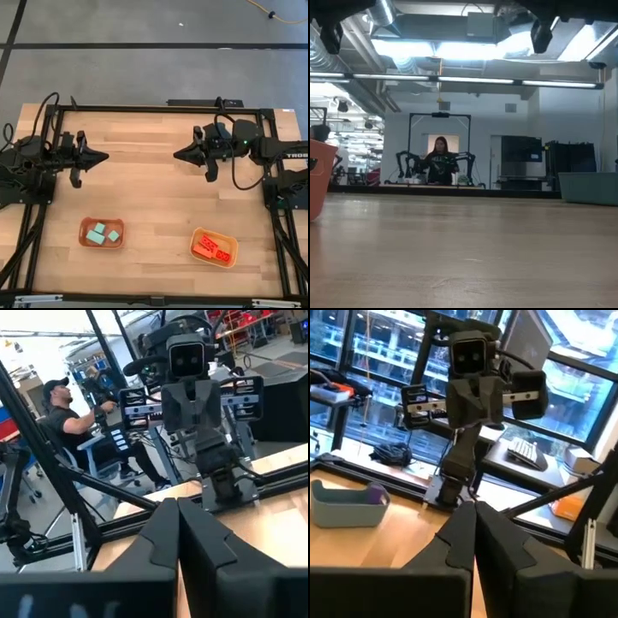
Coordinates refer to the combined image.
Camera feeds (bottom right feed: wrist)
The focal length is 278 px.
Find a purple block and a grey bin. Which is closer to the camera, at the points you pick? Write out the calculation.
Purple block: pixel (375, 491), depth ≈ 59.1 cm
Grey bin: pixel (346, 507), depth ≈ 52.9 cm
Comparison: 52.9 < 59.1
Closer: grey bin
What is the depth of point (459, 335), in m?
0.372
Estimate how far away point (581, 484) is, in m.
0.700
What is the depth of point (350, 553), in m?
0.495
